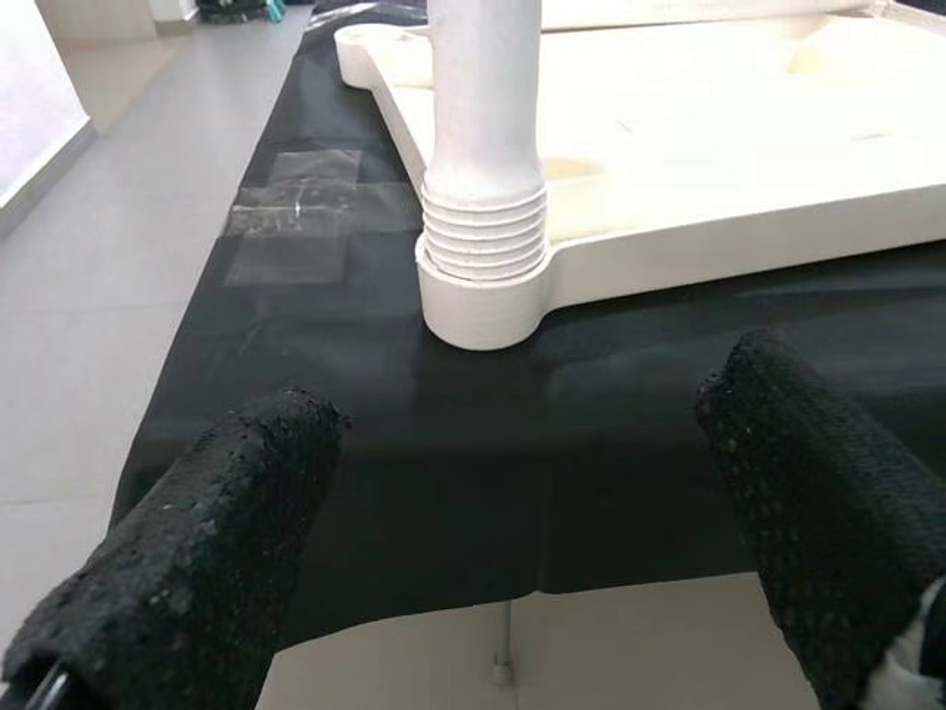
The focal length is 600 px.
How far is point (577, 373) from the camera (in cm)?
24.6
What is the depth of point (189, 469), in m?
0.070
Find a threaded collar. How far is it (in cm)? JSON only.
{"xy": [484, 238], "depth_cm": 21.3}
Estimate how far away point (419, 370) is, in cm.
24.7
